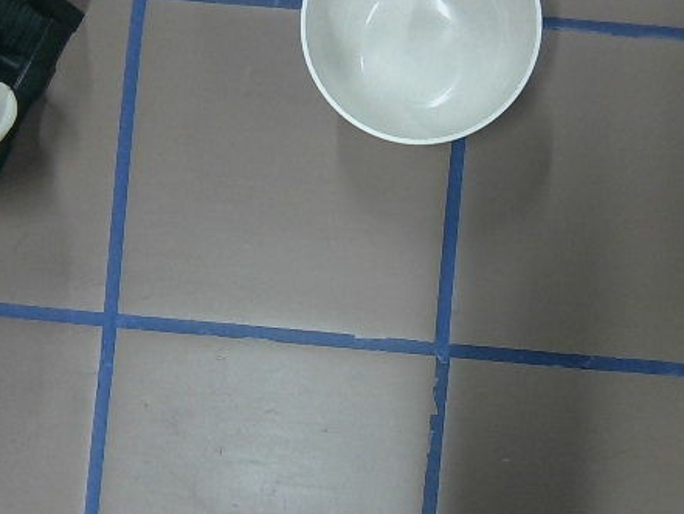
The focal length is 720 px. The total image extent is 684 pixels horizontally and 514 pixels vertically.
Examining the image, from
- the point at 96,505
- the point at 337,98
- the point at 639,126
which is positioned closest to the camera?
the point at 337,98

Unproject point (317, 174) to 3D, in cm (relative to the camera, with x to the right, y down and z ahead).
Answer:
(-1.7, -5.9, 51.9)

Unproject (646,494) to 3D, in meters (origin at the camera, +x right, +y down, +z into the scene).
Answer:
(0.213, 0.167, 0.484)

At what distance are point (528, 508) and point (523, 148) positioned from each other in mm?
256

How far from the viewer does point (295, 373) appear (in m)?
0.516

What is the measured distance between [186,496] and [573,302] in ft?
1.010

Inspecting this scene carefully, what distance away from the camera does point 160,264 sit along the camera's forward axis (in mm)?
529

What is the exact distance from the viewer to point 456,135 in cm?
44.7

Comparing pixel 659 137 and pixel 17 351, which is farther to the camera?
pixel 17 351

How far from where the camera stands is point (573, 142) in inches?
19.68

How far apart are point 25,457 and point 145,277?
0.155 meters

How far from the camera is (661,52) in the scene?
0.495m

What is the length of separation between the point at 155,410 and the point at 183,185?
0.533 feet

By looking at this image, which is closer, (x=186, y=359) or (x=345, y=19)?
(x=345, y=19)

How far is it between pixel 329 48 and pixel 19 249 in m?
0.267

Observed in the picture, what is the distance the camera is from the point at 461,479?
19.68 inches

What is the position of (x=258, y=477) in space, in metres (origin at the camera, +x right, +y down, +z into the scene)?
(-0.059, 0.157, 0.516)

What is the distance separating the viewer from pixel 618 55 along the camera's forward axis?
499 mm

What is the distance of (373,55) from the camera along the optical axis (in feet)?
1.664

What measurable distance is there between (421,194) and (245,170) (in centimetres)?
12.7

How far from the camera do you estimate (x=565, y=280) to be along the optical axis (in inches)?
19.55

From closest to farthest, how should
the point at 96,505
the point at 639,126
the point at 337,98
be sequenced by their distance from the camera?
1. the point at 337,98
2. the point at 639,126
3. the point at 96,505

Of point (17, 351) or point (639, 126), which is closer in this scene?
point (639, 126)
